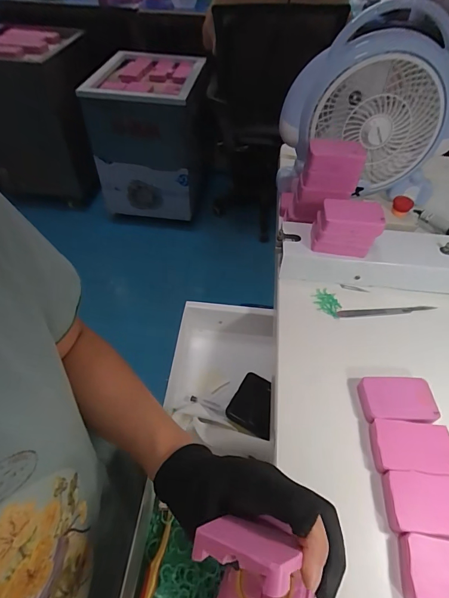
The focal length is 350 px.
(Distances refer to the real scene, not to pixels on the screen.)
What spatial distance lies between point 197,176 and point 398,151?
1.176 meters

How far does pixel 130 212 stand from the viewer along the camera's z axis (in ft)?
5.451

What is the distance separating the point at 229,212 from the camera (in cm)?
170.0

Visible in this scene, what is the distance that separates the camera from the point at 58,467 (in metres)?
0.235

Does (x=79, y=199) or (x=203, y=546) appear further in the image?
(x=79, y=199)

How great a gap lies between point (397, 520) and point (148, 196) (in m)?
1.546

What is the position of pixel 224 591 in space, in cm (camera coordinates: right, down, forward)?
(0.0, 19.0, 22.5)

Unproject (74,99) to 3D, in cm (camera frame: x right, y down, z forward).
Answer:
(-57.4, -76.2, 132.6)

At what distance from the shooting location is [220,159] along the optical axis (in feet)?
4.979

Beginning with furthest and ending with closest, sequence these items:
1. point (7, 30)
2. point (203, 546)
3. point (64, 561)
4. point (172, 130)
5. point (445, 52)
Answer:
point (7, 30), point (172, 130), point (445, 52), point (64, 561), point (203, 546)

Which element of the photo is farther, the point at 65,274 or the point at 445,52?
the point at 445,52

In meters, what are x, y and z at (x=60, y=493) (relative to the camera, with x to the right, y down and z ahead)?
(-0.112, 0.133, 0.236)

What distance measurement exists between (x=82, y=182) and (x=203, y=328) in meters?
1.346

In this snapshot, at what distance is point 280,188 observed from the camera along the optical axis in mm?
595

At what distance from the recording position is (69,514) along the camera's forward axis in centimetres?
25.2

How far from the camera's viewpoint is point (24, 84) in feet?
4.523

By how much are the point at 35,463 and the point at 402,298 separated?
0.446 m

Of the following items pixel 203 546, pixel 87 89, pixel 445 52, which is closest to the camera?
pixel 203 546

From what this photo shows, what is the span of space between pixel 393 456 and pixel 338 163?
340mm

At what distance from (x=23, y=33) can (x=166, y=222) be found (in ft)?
3.434

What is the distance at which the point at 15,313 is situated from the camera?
0.225m

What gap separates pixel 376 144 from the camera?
518mm
